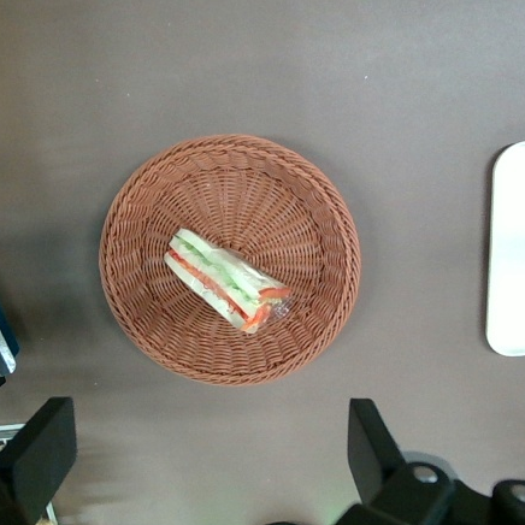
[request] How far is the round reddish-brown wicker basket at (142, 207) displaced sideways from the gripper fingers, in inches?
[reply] 4.3 inches to the left
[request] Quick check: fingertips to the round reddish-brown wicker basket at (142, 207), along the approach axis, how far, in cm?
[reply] 38.5 centimetres
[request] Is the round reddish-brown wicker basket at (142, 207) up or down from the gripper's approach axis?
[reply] up
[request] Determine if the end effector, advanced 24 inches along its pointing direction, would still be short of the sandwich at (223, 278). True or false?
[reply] false
